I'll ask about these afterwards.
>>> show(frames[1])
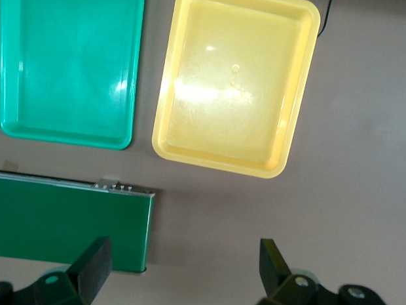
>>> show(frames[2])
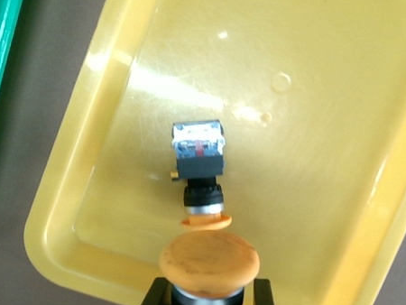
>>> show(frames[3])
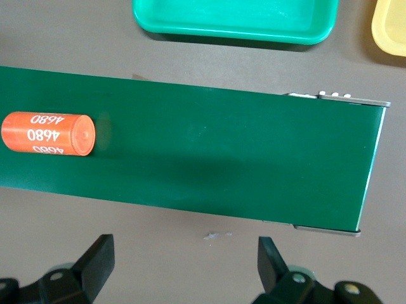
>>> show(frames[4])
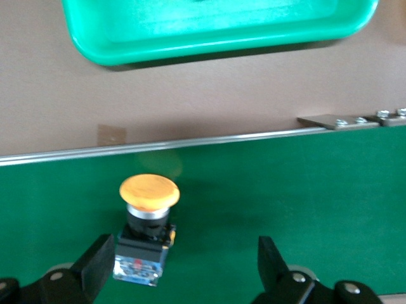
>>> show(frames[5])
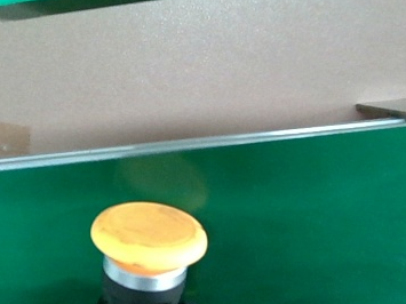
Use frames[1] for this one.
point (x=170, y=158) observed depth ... 49.1 centimeters
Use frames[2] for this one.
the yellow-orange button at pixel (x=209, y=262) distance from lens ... 13.2 centimeters
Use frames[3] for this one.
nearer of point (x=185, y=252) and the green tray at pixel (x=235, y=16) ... the green tray at pixel (x=235, y=16)
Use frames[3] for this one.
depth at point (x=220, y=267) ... 39.1 centimeters
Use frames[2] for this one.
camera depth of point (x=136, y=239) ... 27.8 centimeters
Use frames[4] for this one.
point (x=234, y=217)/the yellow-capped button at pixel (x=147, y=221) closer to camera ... the yellow-capped button at pixel (x=147, y=221)
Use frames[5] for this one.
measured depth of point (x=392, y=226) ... 16.6 centimeters
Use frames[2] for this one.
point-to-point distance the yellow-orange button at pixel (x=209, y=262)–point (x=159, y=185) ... 14.8 centimeters
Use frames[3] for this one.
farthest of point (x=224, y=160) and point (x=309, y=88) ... point (x=309, y=88)
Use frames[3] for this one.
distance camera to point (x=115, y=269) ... 40.4 centimeters
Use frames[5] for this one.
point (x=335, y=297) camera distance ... 17.1 centimeters
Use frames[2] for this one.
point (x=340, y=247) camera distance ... 28.3 centimeters
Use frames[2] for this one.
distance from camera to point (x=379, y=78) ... 27.3 centimeters
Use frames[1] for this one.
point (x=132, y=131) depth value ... 50.8 centimeters
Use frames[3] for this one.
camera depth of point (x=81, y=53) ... 34.8 centimeters
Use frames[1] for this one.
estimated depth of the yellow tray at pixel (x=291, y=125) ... 48.3 centimeters
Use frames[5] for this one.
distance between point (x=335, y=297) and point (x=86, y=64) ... 16.2 centimeters
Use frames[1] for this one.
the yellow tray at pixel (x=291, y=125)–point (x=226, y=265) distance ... 32.8 centimeters
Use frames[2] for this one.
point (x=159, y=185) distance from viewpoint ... 27.5 centimeters
